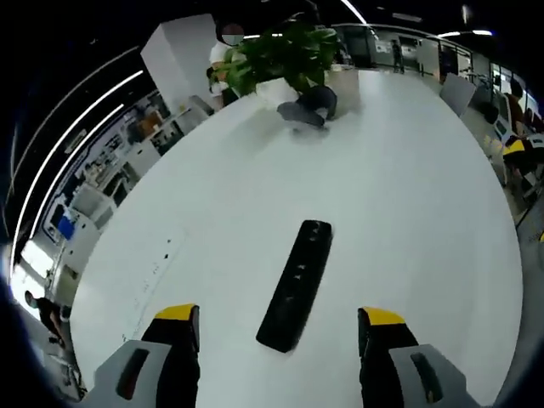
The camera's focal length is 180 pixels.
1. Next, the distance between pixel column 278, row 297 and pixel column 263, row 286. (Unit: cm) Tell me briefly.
Somewhere around 3.0 centimeters.
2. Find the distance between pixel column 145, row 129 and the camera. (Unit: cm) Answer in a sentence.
That's 176.2 centimeters.
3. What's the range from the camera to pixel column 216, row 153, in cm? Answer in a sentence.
It's roughly 45.9 centimeters from the lens.
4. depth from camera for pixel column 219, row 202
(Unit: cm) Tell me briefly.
Roughly 31.6 centimeters from the viewpoint.
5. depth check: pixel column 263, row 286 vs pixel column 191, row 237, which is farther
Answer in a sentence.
I'd go with pixel column 191, row 237.
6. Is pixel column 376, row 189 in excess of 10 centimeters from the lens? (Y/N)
Y.
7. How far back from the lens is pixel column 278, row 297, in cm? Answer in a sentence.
Its depth is about 17.6 centimeters.
